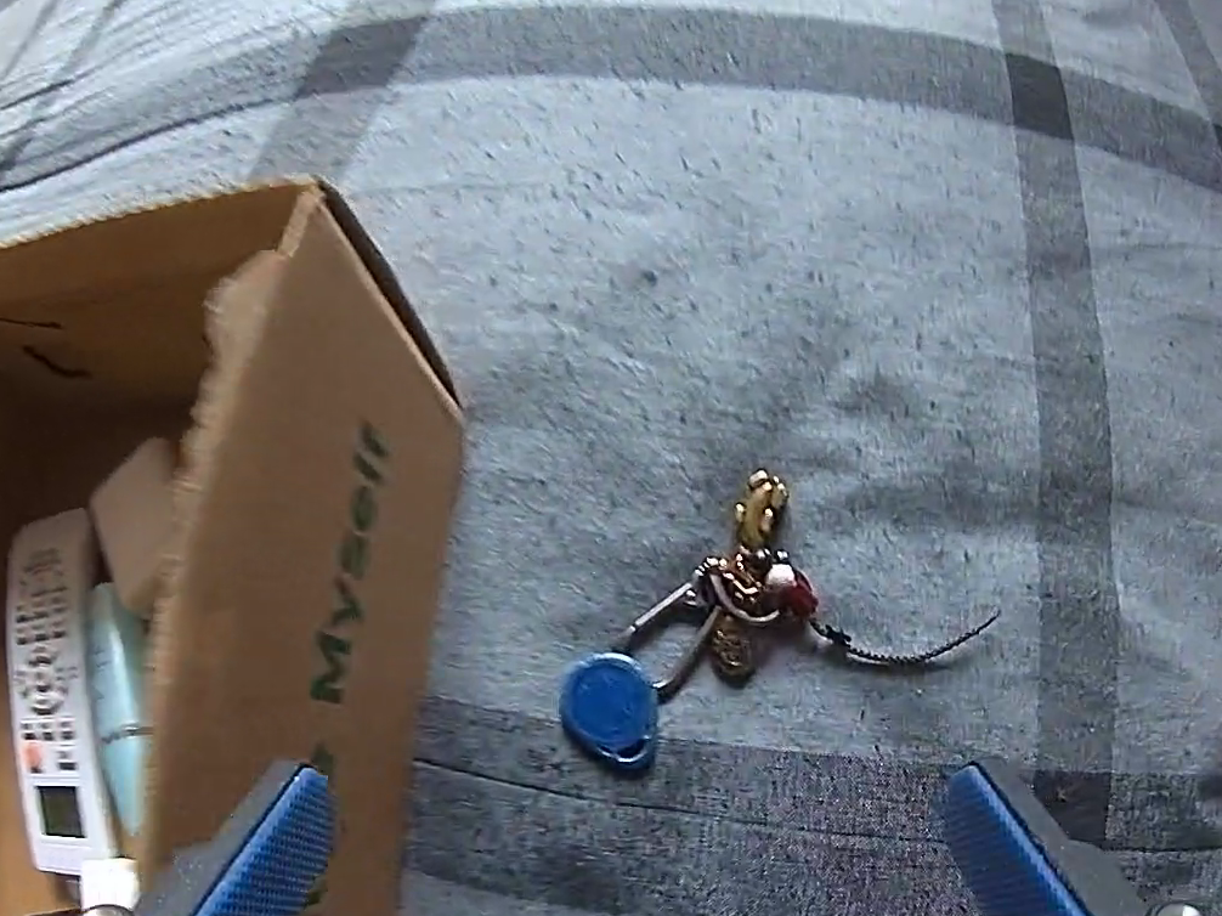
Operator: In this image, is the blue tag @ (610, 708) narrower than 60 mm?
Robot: yes
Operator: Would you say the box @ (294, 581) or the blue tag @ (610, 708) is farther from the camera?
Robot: the blue tag
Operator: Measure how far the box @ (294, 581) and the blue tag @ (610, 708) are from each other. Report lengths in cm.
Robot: 9.8 cm
